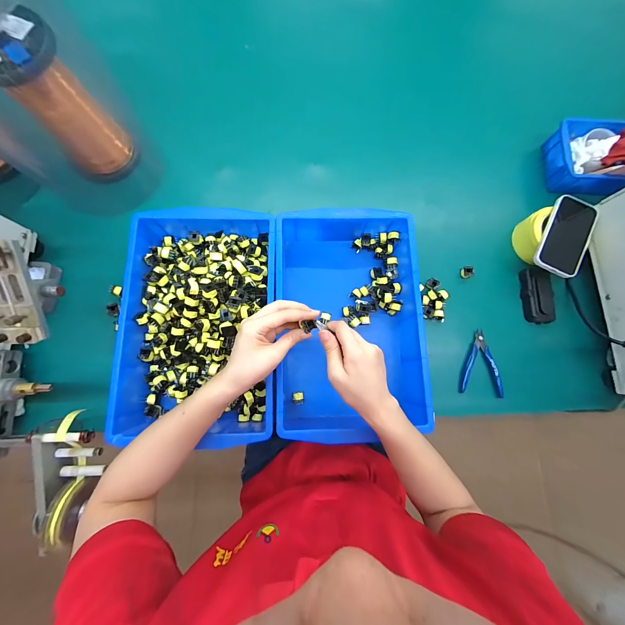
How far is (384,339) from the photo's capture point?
0.50 m

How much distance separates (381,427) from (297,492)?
14.6 cm

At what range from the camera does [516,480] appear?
1507 mm

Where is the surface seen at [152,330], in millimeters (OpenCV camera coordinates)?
(-259, 29, 431)

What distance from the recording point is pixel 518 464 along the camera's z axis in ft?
4.83

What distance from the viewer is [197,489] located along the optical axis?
1.05 metres

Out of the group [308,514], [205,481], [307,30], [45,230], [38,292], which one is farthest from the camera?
[205,481]

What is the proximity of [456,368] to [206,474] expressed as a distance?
1.06 metres

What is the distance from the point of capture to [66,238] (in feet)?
1.75

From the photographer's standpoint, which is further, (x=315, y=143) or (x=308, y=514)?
(x=315, y=143)

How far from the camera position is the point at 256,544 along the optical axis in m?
0.27

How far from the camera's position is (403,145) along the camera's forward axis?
0.68 meters

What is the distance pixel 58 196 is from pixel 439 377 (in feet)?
2.79

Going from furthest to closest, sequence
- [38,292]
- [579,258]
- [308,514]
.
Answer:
1. [579,258]
2. [38,292]
3. [308,514]

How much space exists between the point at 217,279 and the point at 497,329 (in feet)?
1.67

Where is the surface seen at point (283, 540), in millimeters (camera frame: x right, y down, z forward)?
(-30, 233, 272)

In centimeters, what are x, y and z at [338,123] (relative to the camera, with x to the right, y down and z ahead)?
(6.7, -49.2, 69.3)

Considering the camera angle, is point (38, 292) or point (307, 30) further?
point (307, 30)

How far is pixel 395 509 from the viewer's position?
322 mm

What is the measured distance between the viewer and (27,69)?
1.157 ft

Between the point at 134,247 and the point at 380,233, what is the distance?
1.382 ft

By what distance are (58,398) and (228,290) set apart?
1.287ft

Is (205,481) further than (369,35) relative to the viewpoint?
Yes
